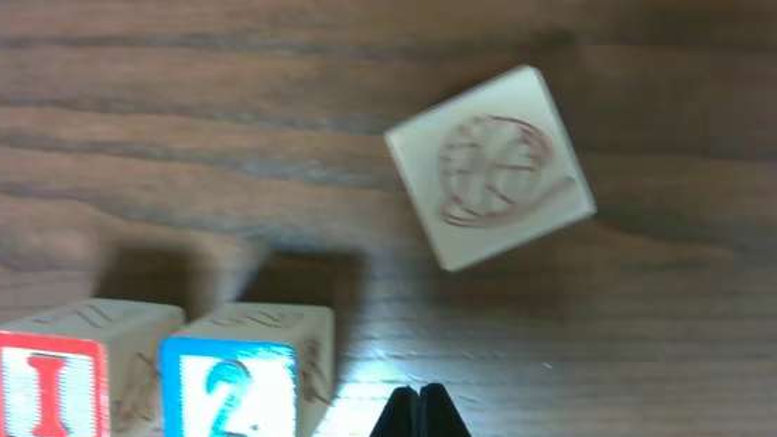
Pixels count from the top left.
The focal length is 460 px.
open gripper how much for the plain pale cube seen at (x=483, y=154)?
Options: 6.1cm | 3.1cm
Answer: 3.1cm
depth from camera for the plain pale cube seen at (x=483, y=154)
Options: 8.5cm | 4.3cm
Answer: 8.5cm
